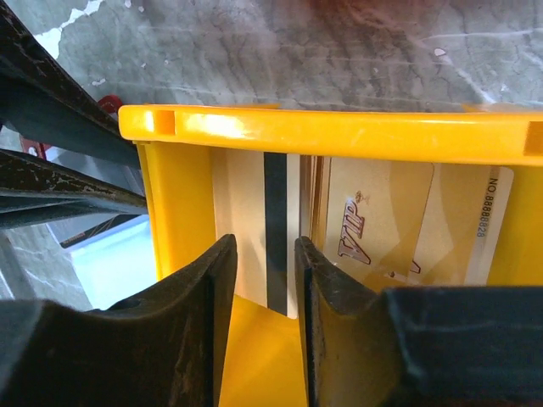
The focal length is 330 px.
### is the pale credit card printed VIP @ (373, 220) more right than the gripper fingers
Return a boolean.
True

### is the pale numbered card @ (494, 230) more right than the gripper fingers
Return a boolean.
True

